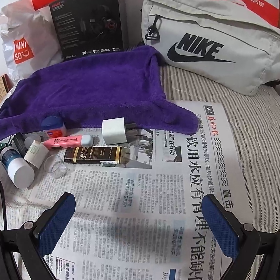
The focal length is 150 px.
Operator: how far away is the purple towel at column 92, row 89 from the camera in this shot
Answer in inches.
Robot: ~10.3 inches
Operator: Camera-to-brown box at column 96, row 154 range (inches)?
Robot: ~6.9 inches
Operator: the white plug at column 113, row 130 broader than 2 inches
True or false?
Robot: False
